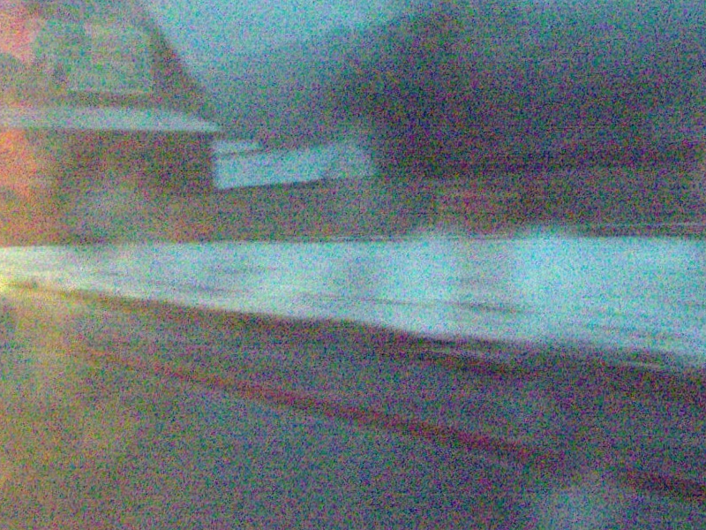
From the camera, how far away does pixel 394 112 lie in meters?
28.6

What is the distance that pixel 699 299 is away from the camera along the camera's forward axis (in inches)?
313

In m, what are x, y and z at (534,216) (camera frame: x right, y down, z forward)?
(3.80, -0.97, 18.15)

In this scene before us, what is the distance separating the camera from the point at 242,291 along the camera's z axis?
10.9 m

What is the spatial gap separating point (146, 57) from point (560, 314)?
31362 mm

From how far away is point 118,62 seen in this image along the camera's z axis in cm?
3521

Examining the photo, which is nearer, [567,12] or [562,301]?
[562,301]

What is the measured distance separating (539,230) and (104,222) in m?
19.5

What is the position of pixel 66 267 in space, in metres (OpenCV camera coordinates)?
(-4.63, 0.02, 14.71)

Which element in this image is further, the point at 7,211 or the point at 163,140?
the point at 163,140

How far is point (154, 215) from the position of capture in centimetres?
2827

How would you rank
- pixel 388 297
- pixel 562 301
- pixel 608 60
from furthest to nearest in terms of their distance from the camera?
pixel 608 60 → pixel 388 297 → pixel 562 301

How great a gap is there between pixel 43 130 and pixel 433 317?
87.2ft

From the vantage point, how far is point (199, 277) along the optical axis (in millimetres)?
12617

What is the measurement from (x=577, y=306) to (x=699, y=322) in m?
1.18

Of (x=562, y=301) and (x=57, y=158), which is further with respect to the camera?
(x=57, y=158)

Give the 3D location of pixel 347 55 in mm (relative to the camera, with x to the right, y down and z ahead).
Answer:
(-189, -7383, 31530)

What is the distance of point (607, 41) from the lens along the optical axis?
19554mm

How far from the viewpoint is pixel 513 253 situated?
14033mm

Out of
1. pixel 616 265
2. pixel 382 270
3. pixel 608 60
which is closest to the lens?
pixel 616 265

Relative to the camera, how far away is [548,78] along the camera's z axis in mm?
31288

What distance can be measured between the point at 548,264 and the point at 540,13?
2007 centimetres

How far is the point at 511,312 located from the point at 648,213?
928 centimetres
